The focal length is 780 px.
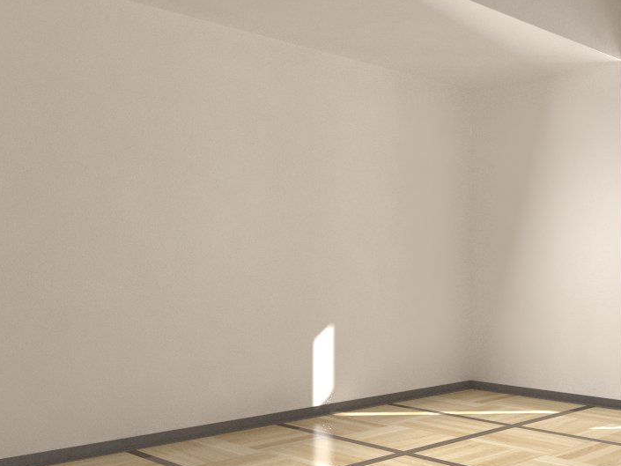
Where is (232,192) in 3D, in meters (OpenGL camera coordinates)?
(-0.44, 0.23, -4.47)

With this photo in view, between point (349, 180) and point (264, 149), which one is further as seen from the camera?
point (349, 180)

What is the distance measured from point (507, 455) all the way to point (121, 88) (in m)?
2.68

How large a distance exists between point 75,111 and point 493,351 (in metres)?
3.58

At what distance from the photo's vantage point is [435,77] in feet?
18.7

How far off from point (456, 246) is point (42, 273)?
3276 millimetres

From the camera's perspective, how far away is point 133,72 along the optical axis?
4044mm

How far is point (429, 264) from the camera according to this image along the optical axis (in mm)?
5696

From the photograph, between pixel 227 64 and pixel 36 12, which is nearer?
pixel 36 12

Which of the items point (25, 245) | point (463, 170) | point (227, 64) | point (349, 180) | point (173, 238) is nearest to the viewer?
point (25, 245)

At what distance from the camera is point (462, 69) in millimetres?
5442

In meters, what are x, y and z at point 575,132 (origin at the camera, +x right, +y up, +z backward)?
(1.84, 0.69, -5.46)

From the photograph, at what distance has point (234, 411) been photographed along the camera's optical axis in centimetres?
443

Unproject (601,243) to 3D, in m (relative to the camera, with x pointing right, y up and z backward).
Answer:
(1.96, -0.07, -5.30)

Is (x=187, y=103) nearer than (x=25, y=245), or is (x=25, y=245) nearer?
(x=25, y=245)

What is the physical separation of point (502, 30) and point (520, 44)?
340mm

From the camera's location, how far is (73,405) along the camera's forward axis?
3755mm

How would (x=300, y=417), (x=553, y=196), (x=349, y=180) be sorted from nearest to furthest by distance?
(x=300, y=417) < (x=349, y=180) < (x=553, y=196)

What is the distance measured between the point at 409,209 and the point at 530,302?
112 centimetres

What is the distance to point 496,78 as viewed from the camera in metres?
5.72

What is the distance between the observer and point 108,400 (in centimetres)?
389

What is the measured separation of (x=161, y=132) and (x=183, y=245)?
612 mm

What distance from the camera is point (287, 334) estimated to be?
15.5ft
